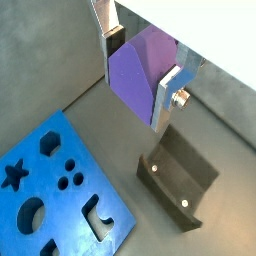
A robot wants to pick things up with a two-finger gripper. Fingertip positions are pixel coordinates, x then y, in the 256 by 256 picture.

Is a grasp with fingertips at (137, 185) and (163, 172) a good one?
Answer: Yes

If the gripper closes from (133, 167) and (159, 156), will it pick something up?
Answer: No

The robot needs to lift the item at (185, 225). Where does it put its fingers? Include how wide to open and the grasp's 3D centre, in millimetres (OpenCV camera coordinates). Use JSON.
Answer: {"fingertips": [[154, 212], [171, 183]], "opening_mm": 54, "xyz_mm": [70, 94, 284]}

